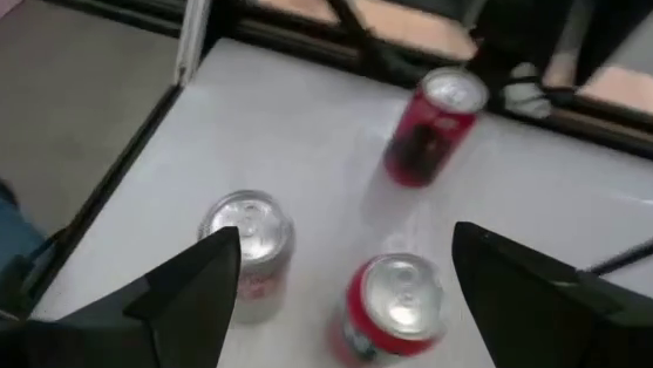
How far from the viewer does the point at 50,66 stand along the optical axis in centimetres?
150.7

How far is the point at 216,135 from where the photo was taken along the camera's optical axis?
17.12 inches

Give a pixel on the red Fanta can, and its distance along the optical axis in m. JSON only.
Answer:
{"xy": [396, 301], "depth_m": 0.234}

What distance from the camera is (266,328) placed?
1.081 ft

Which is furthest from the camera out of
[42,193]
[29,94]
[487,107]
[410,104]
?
[29,94]

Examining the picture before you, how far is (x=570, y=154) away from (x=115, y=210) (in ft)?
1.793

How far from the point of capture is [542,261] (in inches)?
3.14

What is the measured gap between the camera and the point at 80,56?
1.561 meters

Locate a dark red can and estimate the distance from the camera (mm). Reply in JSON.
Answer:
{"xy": [433, 125], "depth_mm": 344}

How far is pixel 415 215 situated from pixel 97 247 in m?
0.320

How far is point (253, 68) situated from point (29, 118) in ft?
4.305

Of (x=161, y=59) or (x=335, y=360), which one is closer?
(x=335, y=360)

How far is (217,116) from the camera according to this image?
1.479ft

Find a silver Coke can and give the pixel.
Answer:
[246,249]

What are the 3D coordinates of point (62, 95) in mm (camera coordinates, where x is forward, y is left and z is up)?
(1432, 1037, 348)

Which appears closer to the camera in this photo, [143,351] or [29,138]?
[143,351]

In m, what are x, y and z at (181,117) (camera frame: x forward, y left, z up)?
(0.443, 0.173, 0.079)

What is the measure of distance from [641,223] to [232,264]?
0.531m

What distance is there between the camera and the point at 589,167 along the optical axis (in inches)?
19.48

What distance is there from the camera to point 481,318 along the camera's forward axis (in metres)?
0.092
